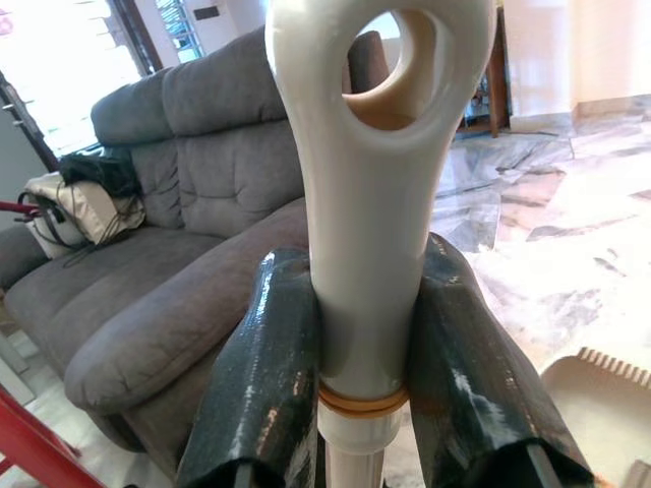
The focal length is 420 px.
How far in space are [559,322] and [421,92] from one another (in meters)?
1.24

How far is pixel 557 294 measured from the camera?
1206 mm

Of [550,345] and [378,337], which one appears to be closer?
[378,337]

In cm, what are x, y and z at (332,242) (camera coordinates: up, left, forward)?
(0.0, -0.1, 6.9)

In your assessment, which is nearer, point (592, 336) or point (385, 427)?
point (385, 427)

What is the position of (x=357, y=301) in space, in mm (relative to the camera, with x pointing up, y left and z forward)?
(-10, -5, 71)

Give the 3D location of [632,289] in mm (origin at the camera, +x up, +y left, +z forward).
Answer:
(-133, -840, 1135)

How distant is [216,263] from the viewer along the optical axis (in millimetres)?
839

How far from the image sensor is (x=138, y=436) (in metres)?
0.76

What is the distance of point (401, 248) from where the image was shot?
0.07 m

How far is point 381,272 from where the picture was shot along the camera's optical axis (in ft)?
0.22

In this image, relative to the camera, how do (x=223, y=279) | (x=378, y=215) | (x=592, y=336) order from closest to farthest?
(x=378, y=215), (x=223, y=279), (x=592, y=336)

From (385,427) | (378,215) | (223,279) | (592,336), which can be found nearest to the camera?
(378,215)

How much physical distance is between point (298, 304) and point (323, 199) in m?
0.02

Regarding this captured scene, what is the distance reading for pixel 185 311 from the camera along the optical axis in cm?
75.9

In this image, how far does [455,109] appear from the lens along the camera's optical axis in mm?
66

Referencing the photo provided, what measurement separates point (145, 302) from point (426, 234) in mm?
841

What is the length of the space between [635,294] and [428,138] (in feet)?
4.43

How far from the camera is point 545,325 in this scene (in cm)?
111.8

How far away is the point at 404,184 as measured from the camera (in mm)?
60

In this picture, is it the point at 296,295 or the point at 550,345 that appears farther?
the point at 550,345
